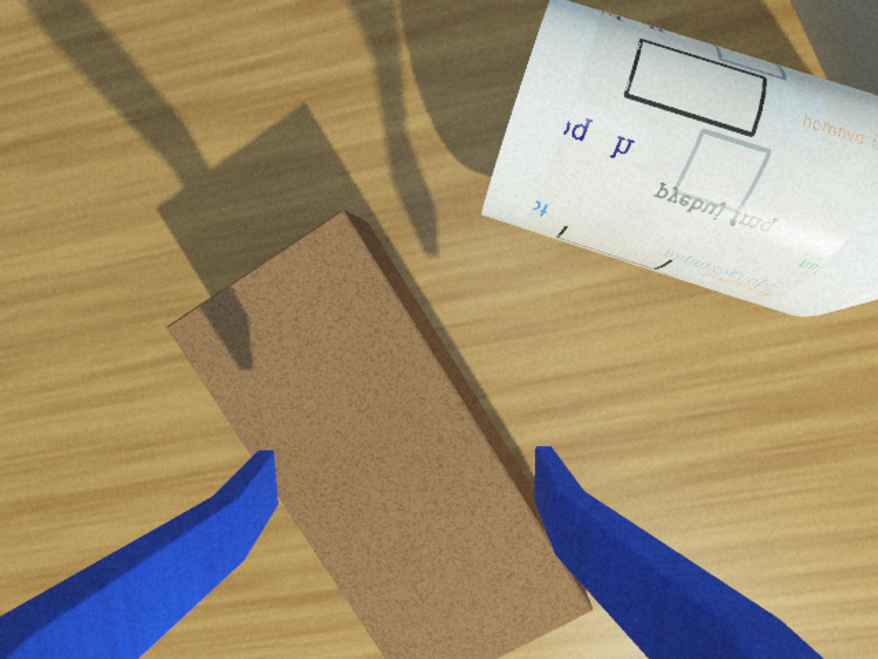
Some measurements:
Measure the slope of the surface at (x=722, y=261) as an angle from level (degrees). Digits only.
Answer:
56
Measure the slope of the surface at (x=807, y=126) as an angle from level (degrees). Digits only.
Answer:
14
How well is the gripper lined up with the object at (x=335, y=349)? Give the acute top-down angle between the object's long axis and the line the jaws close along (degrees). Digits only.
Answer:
59
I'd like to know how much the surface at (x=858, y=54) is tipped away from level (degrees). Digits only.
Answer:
90
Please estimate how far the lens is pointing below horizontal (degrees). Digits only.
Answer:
82
